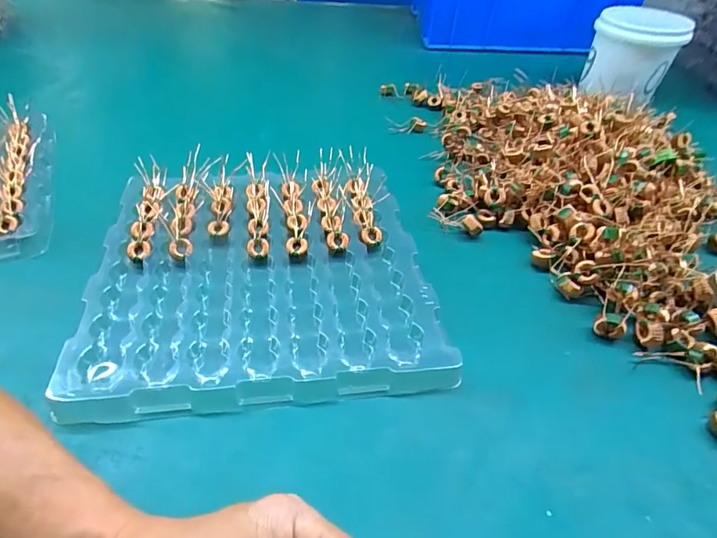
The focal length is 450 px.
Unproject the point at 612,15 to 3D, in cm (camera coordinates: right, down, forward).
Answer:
(38.0, -38.3, 70.7)

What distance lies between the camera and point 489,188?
489 millimetres

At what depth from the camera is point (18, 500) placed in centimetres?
20.1

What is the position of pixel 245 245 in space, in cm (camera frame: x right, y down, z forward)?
(-10.7, -2.2, 41.5)

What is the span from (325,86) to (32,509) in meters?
1.093

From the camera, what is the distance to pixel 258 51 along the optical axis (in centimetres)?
108.4

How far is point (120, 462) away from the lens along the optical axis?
0.280 m

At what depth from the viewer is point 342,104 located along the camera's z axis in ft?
3.601

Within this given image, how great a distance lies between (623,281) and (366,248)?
0.728ft

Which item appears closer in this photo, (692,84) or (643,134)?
(643,134)

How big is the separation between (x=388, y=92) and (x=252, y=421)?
1.966ft

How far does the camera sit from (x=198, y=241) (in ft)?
1.386

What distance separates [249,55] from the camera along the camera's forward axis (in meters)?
1.092

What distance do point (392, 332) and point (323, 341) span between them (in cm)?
5.7

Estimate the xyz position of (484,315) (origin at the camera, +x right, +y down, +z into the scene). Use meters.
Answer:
(0.109, 0.041, 0.401)

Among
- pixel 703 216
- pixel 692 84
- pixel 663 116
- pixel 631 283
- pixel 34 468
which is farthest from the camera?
pixel 692 84

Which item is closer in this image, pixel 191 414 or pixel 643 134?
pixel 191 414

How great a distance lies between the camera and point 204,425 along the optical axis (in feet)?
0.987

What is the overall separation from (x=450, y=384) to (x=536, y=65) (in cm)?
81.7

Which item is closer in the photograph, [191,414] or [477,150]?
[191,414]

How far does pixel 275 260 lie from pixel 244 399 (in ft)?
0.470

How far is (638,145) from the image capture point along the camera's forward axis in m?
0.550

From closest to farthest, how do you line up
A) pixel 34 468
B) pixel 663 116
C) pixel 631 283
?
1. pixel 34 468
2. pixel 631 283
3. pixel 663 116
